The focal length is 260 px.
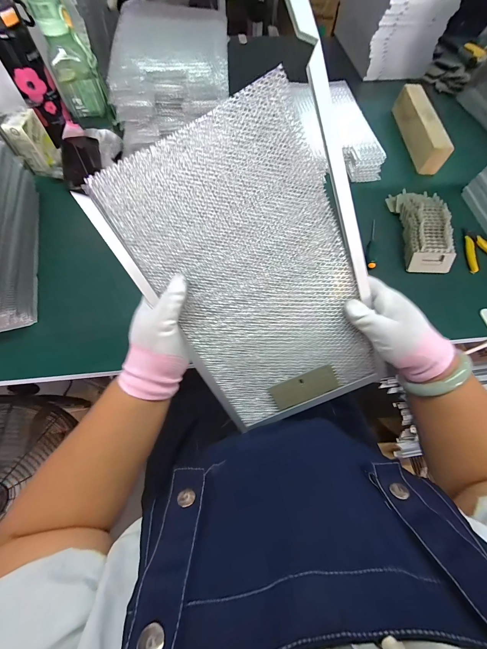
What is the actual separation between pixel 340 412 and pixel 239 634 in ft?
1.257

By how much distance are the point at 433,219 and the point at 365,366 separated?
41.5 centimetres

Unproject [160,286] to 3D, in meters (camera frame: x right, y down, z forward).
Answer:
(-0.089, -0.041, 0.282)

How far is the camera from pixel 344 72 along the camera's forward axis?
930mm

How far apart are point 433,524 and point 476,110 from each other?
3.762ft

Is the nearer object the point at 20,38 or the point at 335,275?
the point at 335,275

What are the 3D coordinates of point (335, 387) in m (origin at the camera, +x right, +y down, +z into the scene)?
(0.119, 0.080, 0.335)

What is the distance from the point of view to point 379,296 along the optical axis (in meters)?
0.283

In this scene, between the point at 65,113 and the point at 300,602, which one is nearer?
the point at 300,602

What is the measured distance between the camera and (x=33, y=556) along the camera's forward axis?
246mm

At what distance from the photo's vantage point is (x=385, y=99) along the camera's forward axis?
81.0 cm

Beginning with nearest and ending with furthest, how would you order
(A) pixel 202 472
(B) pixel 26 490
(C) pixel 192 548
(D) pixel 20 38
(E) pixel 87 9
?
(C) pixel 192 548 < (A) pixel 202 472 < (B) pixel 26 490 < (D) pixel 20 38 < (E) pixel 87 9

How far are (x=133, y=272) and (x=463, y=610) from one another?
34.0 cm

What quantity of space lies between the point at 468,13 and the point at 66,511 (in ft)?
6.308

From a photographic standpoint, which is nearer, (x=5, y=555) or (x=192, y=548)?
(x=192, y=548)

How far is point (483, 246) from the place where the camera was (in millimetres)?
555

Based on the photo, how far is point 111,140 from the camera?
0.609 metres

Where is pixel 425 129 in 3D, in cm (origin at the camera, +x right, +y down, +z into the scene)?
(44.7, -48.0, 64.1)

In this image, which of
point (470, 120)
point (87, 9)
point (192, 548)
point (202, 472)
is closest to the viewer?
point (192, 548)

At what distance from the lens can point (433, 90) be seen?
0.815m

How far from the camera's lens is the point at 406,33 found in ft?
2.429

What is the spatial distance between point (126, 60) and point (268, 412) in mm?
649

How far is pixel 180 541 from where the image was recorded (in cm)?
18.3
